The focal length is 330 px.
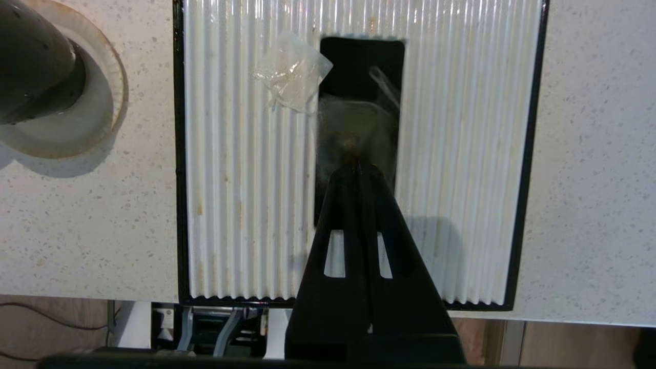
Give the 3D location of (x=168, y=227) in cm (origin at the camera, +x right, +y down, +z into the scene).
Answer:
(-13.6, 3.4, 27.6)

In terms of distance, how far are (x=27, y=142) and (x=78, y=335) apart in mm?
1255

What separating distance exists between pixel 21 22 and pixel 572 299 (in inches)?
18.08

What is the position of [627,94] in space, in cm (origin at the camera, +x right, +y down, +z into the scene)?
(25.2, -7.9, 27.9)

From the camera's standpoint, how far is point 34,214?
271 mm

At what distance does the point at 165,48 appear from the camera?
260 millimetres

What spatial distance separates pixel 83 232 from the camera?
10.78 inches

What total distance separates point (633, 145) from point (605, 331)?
131.9 centimetres

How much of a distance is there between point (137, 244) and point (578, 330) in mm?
1493

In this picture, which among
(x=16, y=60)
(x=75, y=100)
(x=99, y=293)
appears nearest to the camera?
(x=16, y=60)

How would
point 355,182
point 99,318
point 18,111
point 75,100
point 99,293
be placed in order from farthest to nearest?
1. point 99,318
2. point 99,293
3. point 75,100
4. point 18,111
5. point 355,182

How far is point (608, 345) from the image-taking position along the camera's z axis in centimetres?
121.9

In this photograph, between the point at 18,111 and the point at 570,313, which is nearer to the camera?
the point at 18,111

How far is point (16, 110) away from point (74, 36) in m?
0.086

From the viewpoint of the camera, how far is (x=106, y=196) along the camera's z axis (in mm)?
271

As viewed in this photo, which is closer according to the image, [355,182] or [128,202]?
[355,182]

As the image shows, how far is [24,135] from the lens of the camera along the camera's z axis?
260 mm

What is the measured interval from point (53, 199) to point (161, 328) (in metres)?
0.827

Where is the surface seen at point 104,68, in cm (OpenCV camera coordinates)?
(-17.8, -9.4, 25.7)

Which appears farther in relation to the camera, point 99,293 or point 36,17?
point 99,293

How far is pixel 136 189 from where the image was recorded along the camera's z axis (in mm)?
271

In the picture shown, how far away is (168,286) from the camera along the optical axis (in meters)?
0.283

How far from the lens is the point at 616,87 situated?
27.8cm
